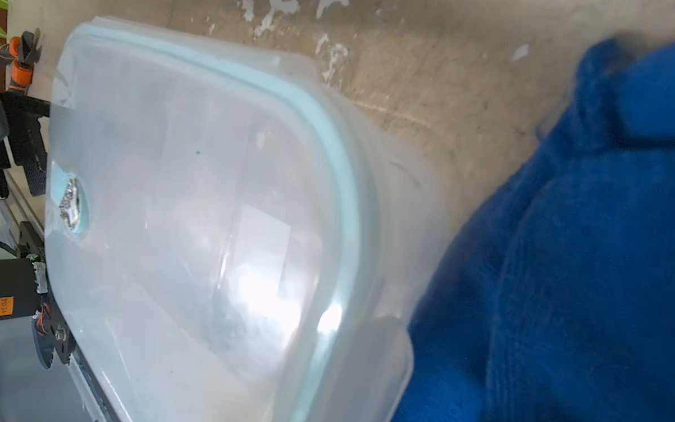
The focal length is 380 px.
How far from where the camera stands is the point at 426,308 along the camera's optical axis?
0.448 ft

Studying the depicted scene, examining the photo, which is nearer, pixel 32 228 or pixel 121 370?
pixel 121 370

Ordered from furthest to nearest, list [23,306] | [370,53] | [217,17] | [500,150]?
[23,306]
[217,17]
[370,53]
[500,150]

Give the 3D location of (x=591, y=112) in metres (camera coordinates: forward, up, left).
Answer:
(0.105, 0.020, -0.057)

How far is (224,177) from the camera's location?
0.102m

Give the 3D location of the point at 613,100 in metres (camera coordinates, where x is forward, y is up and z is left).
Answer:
(0.104, 0.022, -0.061)

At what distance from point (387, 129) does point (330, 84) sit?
33 mm

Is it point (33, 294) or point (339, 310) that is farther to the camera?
point (33, 294)

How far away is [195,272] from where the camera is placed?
0.110 m

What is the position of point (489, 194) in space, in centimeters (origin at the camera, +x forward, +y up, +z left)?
(13.0, 0.4, -4.5)

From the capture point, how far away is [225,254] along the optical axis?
0.337ft

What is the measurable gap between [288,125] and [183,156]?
0.139ft

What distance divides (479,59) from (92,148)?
148 millimetres

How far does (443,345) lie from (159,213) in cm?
10.4

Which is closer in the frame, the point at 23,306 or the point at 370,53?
the point at 370,53

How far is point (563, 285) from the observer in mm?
100

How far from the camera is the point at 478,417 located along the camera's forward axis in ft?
0.406

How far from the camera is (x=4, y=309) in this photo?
0.327 m

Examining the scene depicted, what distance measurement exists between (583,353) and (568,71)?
69 millimetres

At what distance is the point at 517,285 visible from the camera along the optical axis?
107mm

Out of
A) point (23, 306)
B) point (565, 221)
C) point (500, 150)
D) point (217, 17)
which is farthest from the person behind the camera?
point (23, 306)

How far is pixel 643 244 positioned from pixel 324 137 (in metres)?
0.069

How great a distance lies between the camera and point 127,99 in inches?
5.15
